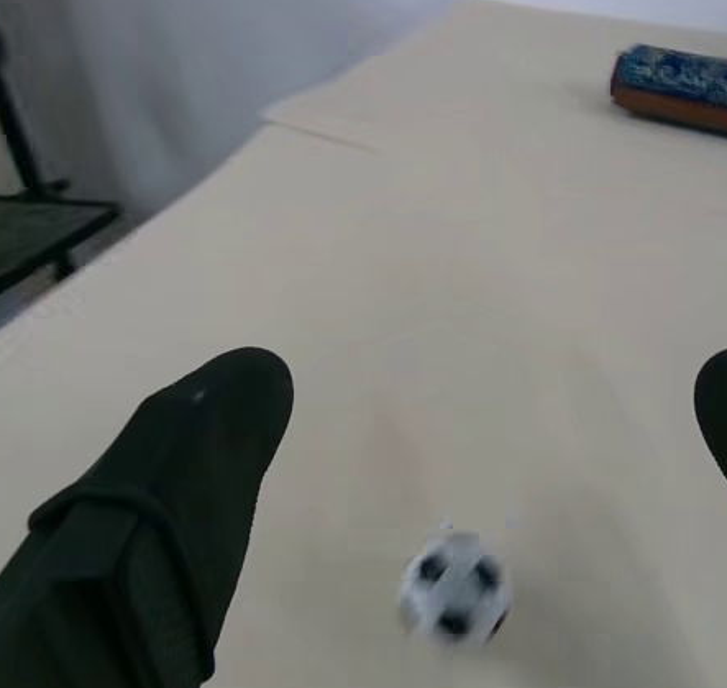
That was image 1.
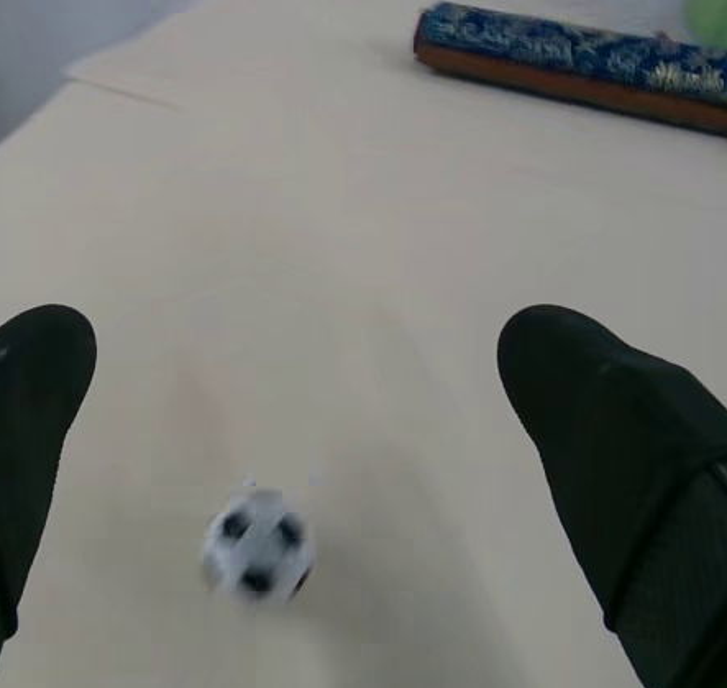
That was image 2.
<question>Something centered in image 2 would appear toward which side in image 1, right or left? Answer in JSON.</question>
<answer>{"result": "right"}</answer>
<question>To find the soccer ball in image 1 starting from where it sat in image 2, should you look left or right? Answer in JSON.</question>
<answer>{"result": "right"}</answer>
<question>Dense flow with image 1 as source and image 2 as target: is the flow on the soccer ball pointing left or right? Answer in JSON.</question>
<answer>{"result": "left"}</answer>
